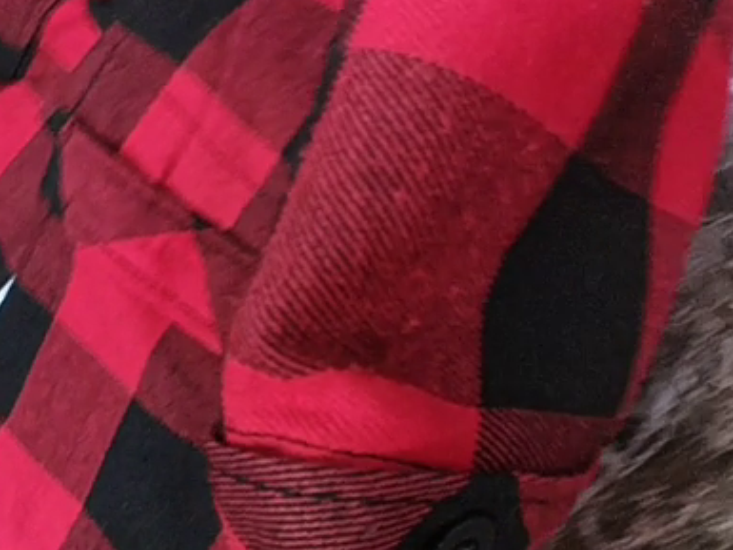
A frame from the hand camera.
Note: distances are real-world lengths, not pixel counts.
Operator: How distant is the point at (134,530) from the point at (539,351)? A rough figure will do.
Robot: approx 13 cm
Operator: How far does the camera sit from the point at (296,353)? A rough figure will do.
Robot: Roughly 6 cm from the viewpoint.
Operator: Distance of the point at (513,377) from the lens? A rough figure will do.
Robot: Roughly 7 cm from the viewpoint.
Operator: I wonder if the point at (275,419) is further away from the camera than the point at (134,530).
Robot: No
